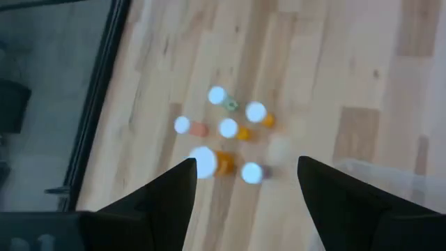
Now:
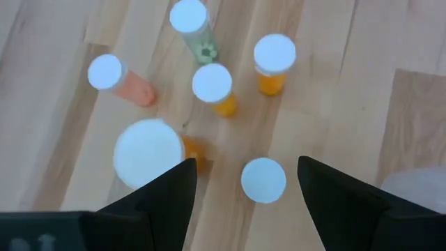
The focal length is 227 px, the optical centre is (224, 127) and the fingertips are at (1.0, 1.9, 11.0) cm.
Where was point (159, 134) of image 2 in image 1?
[204, 154]
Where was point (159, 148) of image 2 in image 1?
[204, 160]
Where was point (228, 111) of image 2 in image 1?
[243, 138]
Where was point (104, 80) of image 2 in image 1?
[181, 129]
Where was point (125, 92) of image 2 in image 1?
[191, 132]
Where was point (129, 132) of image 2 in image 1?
[191, 154]
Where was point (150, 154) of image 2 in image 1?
[202, 163]
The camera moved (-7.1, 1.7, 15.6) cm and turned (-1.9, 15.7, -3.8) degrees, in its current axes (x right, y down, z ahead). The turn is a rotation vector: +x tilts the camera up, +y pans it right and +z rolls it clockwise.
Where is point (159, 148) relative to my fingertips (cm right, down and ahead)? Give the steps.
In image 1: (204, 160)
Lens distortion: small, but there's too little parallax to triangulate reliably
Estimated depth ~ 13.9 cm
Right of the camera = (x - centre x) * depth / focal length = (159 - 224) * 13.9 / 227 = -4.0 cm
Down from the camera = (y - centre y) * depth / focal length = (148 - 127) * 13.9 / 227 = 1.3 cm
From the fingertips = (right, down, depth) - fingertips = (-4.0, 1.3, 13.9) - (1.0, 1.9, 11.0) = (-5.0, -0.6, 2.9) cm
Between the fingers? no
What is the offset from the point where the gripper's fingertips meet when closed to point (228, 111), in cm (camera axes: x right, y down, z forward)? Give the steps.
In image 1: (243, 138)
Lens distortion: small
Without the rotation = (243, 138) rotated by (1.9, -15.7, 3.8) degrees = (180, 130)
Parallax in x = 180 - 228 = -48 px
Pixels from centre = 180 - 224 = -44 px
Depth = (focal length * move right - pixels from centre * move ahead) / parallax = (227 * (-7.1) - (-44) * 15.6) / (-48) = (-1611.7 - (-686.4)) / (-48) = -925.3 / (-48) = 19.3 cm
Right of the camera = (x - centre x) * depth / focal length = (228 - 224) * 19.3 / 227 = 0.3 cm
Down from the camera = (y - centre y) * depth / focal length = (111 - 127) * 19.3 / 227 = -1.4 cm
From the fingertips = (right, down, depth) - fingertips = (0.3, -1.4, 19.3) - (1.0, 1.9, 11.0) = (-0.7, -3.3, 8.3) cm
Between the fingers? no
